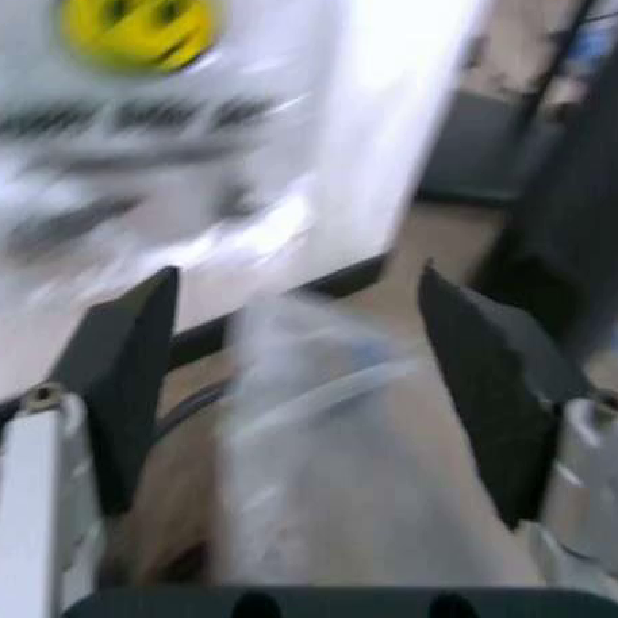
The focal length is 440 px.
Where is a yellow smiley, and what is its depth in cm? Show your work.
Position in the image: (146, 19)
Edges: (61, 20), (215, 20)
Apparent size = 215 - 61 = 154 px
True size ≈ 10.8 cm
Depth = focal length × true size / apparent size = 440 × 10.8 / 154 = 30.9 cm
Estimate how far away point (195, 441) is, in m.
0.56
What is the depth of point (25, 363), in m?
0.46
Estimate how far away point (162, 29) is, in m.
0.32
